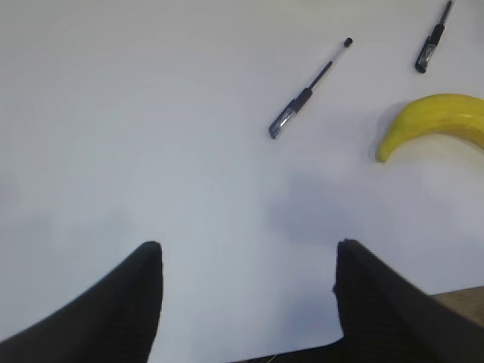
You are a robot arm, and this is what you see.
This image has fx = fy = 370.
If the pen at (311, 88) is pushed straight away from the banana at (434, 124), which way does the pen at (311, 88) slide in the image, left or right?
left
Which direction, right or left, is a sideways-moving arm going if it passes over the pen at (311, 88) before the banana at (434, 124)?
right
